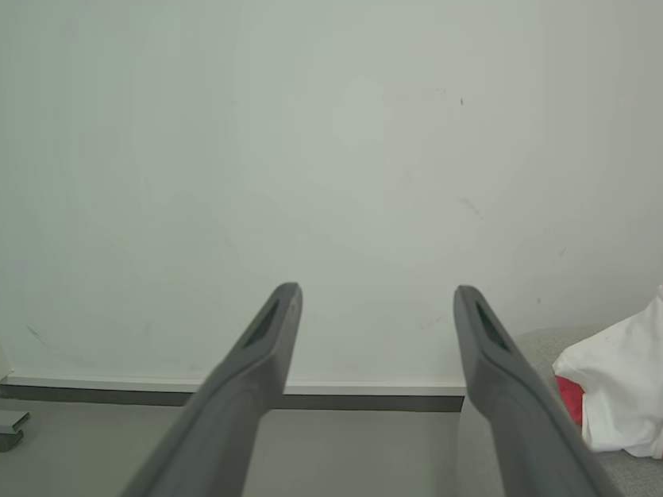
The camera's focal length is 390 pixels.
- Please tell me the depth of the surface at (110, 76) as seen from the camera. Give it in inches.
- Approximately 26.3 in.
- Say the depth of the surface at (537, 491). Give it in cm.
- Approximately 5.4 cm.
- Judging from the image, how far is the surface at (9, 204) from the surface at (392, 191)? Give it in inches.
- Approximately 28.0 in.
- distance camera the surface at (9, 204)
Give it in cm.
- Approximately 78.5 cm.
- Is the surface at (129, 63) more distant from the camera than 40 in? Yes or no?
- No.
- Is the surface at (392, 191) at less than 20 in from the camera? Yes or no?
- No.
